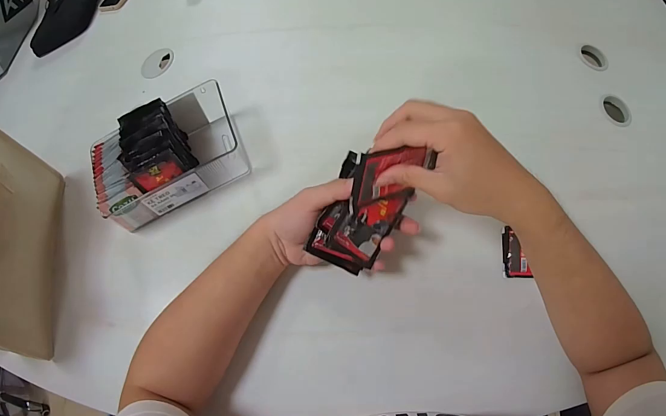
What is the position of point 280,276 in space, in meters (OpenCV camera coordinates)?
(-0.060, 0.075, 0.407)

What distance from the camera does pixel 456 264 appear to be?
1.349 ft

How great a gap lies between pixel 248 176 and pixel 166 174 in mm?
114

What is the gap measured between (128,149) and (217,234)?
0.150m

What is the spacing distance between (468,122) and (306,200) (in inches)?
6.77

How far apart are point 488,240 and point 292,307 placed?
0.801ft

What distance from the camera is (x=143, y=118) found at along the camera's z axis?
40.2 centimetres

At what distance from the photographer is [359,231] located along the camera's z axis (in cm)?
35.5

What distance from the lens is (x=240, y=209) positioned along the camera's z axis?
0.457 m

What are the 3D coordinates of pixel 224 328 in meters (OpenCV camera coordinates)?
(-0.115, 0.121, 0.354)

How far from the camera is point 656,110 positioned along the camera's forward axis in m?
0.455

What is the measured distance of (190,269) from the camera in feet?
1.364

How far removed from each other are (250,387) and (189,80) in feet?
1.489

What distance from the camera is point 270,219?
1.294ft

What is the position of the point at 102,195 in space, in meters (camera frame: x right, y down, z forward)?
(-0.291, -0.008, 0.396)

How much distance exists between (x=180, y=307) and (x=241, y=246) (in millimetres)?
95

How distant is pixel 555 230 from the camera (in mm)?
275

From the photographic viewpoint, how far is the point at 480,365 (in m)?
0.366
